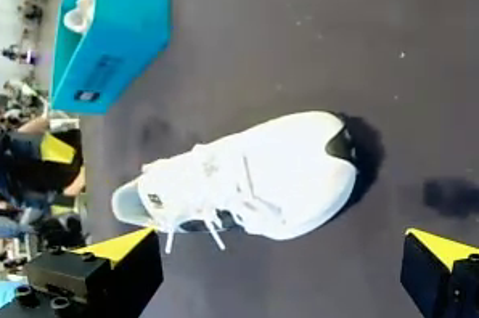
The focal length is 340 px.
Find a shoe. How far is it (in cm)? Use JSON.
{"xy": [277, 179], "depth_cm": 25.5}
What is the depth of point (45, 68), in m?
5.251
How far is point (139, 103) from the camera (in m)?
0.591
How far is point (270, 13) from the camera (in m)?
0.369
